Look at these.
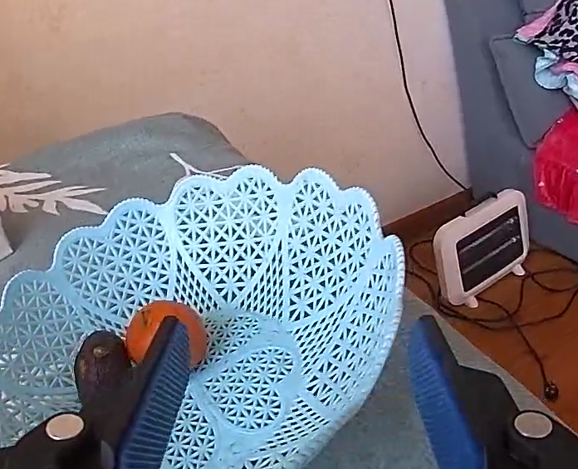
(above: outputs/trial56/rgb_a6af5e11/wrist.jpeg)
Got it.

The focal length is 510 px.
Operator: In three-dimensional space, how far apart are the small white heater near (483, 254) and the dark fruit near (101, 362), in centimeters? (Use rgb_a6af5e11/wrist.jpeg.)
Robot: About 122.6 cm.
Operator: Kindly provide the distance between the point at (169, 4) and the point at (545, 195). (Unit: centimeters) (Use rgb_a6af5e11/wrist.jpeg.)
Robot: About 111.0 cm.
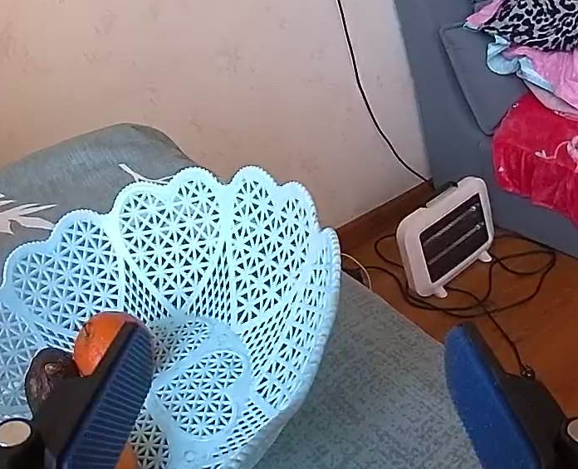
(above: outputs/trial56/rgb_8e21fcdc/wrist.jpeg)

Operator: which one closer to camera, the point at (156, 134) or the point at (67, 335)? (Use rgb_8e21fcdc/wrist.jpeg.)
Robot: The point at (67, 335).
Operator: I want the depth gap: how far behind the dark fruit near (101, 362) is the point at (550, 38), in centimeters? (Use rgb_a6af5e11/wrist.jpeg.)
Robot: About 94.2 cm.
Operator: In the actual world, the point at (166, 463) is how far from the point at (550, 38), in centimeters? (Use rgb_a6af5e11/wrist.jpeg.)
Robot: About 136.6 cm.
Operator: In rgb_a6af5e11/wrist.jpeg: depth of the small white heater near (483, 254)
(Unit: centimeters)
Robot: About 128.9 cm.
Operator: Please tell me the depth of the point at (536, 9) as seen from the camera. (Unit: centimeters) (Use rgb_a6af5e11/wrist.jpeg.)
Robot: About 125.9 cm.
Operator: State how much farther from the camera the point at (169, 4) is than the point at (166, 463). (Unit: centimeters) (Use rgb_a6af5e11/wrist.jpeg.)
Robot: About 92.6 cm.
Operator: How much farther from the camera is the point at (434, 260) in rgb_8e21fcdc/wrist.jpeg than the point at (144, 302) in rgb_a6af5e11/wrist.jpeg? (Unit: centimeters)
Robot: 101.9 cm.
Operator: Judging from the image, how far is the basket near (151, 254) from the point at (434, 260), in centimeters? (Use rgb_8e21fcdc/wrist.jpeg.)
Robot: About 112.1 cm.
